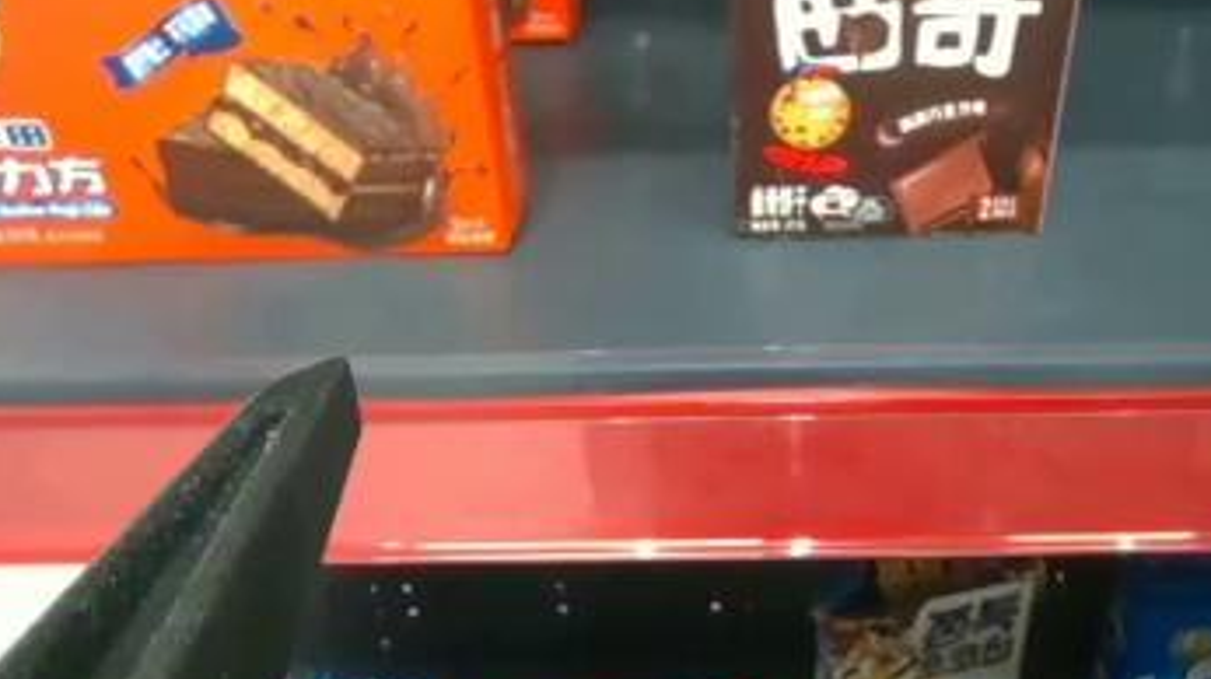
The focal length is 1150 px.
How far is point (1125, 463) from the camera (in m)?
0.281
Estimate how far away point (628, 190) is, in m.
0.362
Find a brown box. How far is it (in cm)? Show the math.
Pixel: (911, 26)
Edges: (736, 35), (1072, 35)
Apparent size = 1072 - 736 = 336 px
True size ≈ 8.9 cm
Distance from the camera = focal length * true size / apparent size = 1150 * 8.9 / 336 = 30.5 cm
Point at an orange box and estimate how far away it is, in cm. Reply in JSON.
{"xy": [162, 61], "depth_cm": 29.4}
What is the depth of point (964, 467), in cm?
28.2
